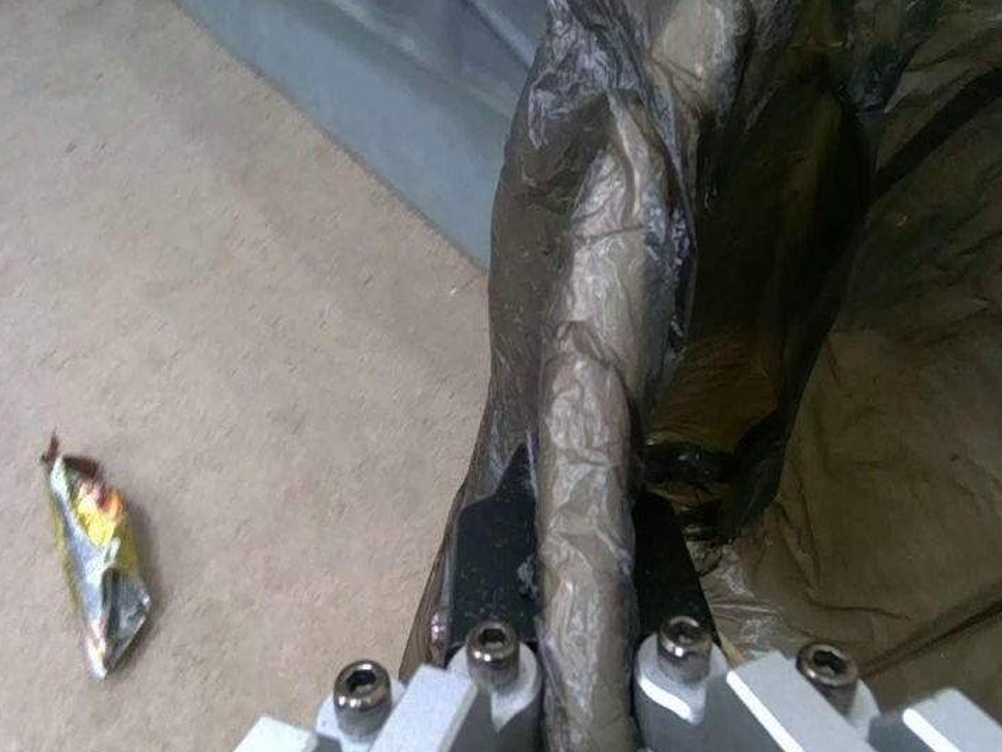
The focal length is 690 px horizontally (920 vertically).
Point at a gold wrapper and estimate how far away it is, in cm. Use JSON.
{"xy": [96, 545], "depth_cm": 57.6}
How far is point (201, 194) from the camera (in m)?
0.88
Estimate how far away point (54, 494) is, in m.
0.62
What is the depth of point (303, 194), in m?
0.86
